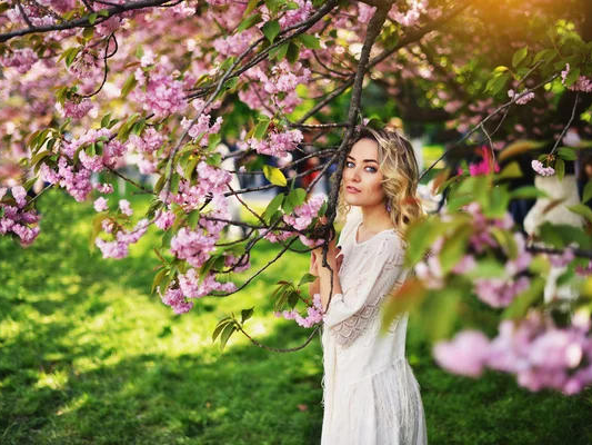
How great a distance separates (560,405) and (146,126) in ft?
9.90

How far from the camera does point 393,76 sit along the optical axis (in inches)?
234

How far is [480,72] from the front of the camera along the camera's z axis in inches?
187

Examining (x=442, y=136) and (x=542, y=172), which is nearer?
(x=542, y=172)

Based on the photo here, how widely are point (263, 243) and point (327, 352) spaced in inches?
240

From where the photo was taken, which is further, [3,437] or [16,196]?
[3,437]

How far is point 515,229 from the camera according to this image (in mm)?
1115

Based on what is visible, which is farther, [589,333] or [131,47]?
[131,47]

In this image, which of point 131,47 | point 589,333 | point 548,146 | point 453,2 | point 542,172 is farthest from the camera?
point 131,47

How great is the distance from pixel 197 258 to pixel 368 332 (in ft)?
2.60

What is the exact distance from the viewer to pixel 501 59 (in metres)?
4.27

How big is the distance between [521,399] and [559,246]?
3118mm

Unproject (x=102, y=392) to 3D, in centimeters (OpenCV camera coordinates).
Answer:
(-127, 111, 392)

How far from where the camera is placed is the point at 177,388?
13.2ft

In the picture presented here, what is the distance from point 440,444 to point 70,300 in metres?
3.84

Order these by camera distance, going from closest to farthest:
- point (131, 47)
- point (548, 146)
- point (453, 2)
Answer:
point (453, 2) → point (548, 146) → point (131, 47)

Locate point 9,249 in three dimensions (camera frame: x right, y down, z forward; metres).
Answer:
(-3.48, 0.33, 7.26)

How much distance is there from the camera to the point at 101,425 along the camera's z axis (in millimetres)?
3467

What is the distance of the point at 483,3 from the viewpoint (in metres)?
3.77

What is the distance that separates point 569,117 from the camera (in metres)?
4.13

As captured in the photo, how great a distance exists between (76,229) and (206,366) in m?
4.93

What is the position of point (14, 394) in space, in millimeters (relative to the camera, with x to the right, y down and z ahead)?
(-1763, 1076, 3747)

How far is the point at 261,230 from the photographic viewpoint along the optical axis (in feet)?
6.76
